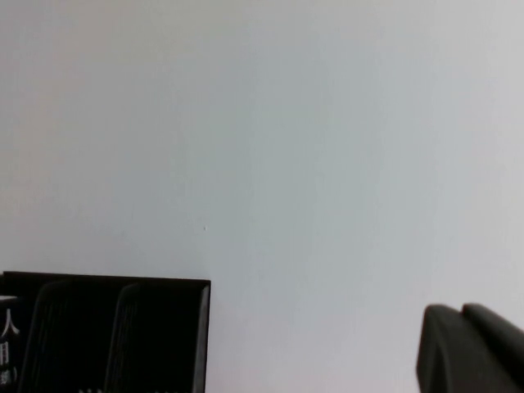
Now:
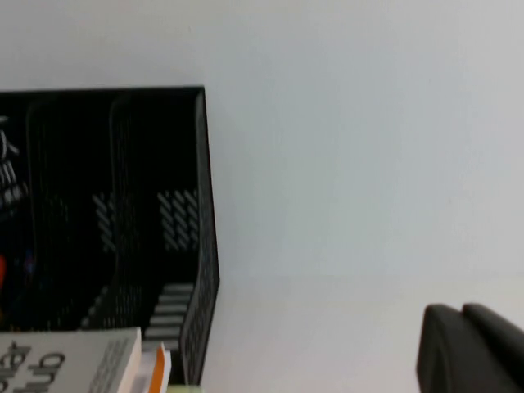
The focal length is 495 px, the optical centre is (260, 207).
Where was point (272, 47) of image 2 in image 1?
[277, 250]
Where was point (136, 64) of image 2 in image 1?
[150, 256]
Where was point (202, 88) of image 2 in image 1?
[209, 282]
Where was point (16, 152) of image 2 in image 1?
[17, 333]
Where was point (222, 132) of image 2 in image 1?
[223, 326]
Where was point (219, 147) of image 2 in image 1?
[219, 342]
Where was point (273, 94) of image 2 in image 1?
[275, 293]
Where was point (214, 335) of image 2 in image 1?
out of view
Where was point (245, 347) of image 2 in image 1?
out of view
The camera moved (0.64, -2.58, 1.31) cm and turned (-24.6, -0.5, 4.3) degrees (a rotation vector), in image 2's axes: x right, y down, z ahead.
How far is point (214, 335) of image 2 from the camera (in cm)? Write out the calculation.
Same point in image 1: out of view, so can't triangulate
Depth by eye: about 56.4 cm
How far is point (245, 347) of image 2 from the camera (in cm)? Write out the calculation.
Same point in image 1: out of view, so can't triangulate
Depth by eye: about 54.4 cm
